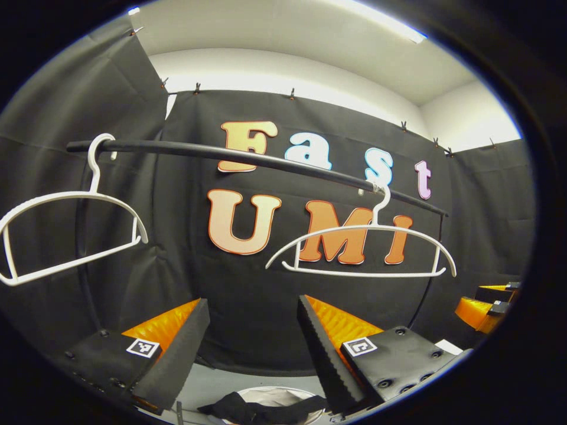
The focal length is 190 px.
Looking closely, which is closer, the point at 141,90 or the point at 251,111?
the point at 141,90

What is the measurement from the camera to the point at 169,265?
0.766 m

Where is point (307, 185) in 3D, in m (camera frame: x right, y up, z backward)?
(0.117, 0.145, -0.895)

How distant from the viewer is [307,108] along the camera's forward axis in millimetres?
918

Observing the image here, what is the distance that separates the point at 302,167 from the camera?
27.0 cm

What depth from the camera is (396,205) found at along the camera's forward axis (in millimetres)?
846

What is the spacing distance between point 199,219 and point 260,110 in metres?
0.739

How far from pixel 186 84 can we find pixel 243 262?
50.09 inches

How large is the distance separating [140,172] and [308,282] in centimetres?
99.7

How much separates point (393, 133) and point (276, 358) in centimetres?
179.7

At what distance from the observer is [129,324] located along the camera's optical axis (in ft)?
1.617

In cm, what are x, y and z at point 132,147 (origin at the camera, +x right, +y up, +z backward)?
(-19.8, 10.3, -17.8)

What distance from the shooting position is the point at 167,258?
0.762m

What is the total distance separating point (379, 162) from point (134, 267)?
137.5 cm

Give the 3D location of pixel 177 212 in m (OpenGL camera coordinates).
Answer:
(-0.498, 0.000, -0.793)

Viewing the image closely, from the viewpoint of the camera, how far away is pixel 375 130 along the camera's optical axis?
96.9cm

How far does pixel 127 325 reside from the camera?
48.5 centimetres

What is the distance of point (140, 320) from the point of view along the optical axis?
22.11 inches

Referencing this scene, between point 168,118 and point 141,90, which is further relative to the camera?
point 168,118

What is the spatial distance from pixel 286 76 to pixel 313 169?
112.4 centimetres
